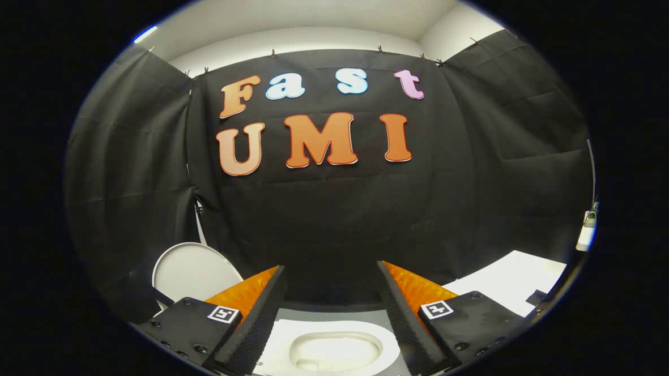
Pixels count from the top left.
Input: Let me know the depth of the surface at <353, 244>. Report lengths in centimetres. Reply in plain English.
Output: Looks like 107.3 centimetres.
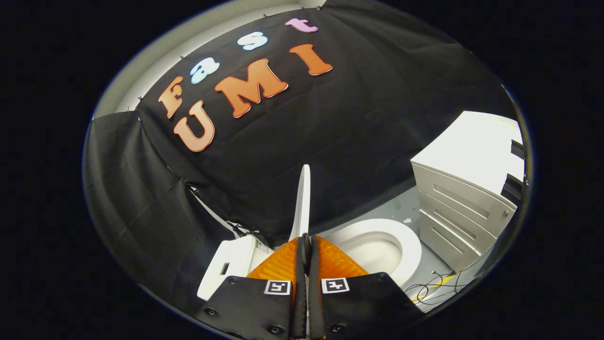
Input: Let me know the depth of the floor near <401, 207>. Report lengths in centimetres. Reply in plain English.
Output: Looks like 111.9 centimetres.
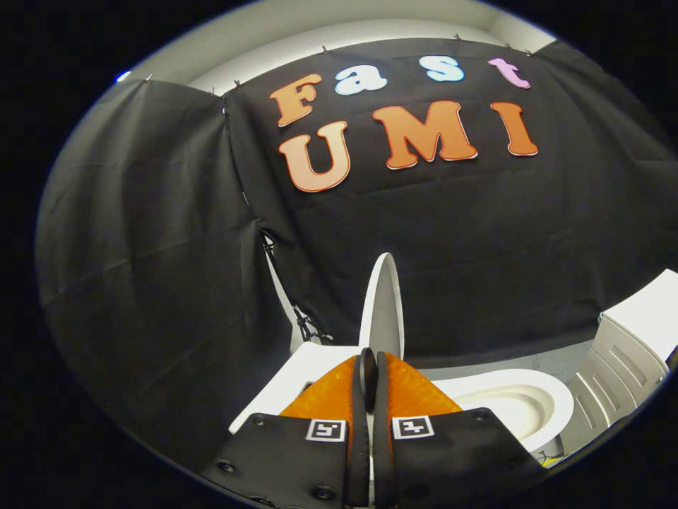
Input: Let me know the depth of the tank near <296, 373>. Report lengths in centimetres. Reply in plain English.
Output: Looks like 48.7 centimetres.
